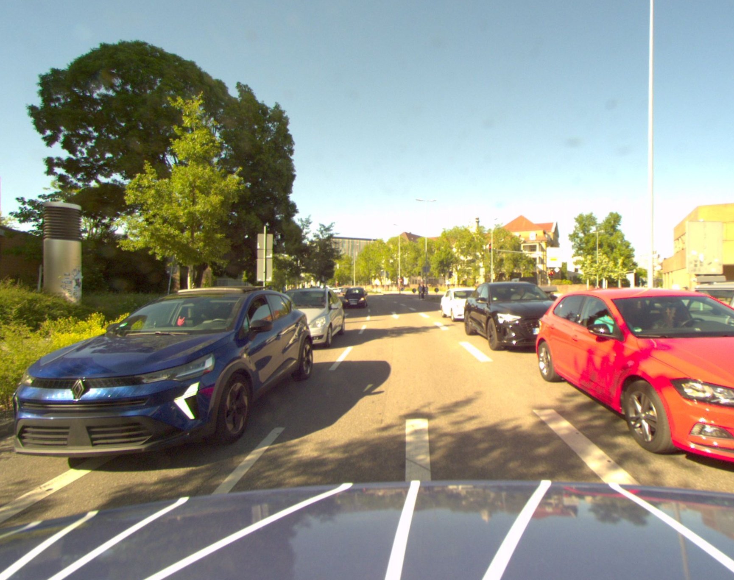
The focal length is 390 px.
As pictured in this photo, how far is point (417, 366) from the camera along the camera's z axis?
797cm

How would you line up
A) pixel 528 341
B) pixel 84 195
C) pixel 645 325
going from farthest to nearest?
1. pixel 84 195
2. pixel 528 341
3. pixel 645 325

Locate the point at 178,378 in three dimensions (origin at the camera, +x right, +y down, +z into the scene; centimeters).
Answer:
(-161, 78, 361)

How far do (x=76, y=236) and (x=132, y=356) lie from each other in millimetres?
13423

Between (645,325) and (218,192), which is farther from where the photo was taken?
(218,192)

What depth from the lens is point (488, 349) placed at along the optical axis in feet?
31.5

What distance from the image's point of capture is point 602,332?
176 inches

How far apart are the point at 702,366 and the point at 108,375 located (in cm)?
514

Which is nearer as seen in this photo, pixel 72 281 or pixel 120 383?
pixel 120 383

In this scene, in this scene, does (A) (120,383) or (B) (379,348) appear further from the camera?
(B) (379,348)

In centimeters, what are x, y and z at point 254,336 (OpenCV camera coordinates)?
(-128, 55, 476)

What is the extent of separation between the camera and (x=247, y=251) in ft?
96.9

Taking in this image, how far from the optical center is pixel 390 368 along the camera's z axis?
26.0ft

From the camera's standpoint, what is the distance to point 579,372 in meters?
4.31

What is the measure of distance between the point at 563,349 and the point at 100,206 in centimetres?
3580

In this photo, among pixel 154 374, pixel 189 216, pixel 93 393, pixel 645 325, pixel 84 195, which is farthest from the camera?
pixel 84 195

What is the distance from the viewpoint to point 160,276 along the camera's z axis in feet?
133

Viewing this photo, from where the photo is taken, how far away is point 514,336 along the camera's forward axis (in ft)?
26.5

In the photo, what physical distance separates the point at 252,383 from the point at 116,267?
39.5 metres

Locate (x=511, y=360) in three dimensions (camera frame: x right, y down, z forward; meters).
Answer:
(3.20, 1.54, 8.10)

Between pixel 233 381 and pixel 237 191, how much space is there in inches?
267

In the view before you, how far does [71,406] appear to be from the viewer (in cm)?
337

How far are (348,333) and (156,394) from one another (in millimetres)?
10974
